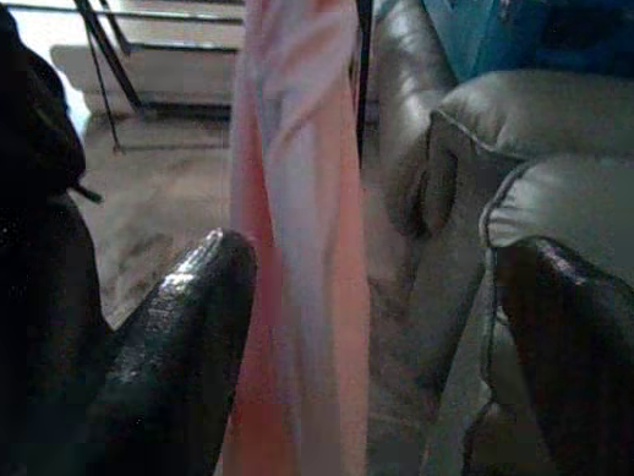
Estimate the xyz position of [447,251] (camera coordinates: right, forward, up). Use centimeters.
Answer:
(15.4, 57.8, -1.5)

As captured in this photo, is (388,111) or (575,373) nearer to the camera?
(575,373)

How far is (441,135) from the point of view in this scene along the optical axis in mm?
563

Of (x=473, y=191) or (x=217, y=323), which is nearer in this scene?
(x=217, y=323)

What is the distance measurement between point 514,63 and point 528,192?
10.65 inches

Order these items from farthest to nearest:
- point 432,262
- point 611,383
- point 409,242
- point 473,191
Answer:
point 409,242, point 432,262, point 473,191, point 611,383

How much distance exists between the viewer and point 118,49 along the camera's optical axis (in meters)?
1.192

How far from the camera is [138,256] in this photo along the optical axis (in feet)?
3.382

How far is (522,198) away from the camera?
0.338 metres

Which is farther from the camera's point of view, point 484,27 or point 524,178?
point 484,27

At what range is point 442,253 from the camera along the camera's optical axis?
1.948 feet

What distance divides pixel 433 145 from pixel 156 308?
0.563 meters

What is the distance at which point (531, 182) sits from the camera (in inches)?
13.47

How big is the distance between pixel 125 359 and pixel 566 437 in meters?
0.066

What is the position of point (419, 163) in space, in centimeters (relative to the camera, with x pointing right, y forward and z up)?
(13.5, 64.2, 9.9)

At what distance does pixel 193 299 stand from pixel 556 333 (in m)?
0.057

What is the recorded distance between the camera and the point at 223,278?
0.261ft

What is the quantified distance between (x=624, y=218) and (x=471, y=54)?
0.348 meters

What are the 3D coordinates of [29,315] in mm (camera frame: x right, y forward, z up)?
(-113, 200, -30)

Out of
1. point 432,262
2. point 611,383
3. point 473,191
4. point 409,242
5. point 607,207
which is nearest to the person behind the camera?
point 611,383

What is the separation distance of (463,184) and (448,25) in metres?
0.296

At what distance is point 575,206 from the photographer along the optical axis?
0.313m

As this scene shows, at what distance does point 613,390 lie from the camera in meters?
0.065
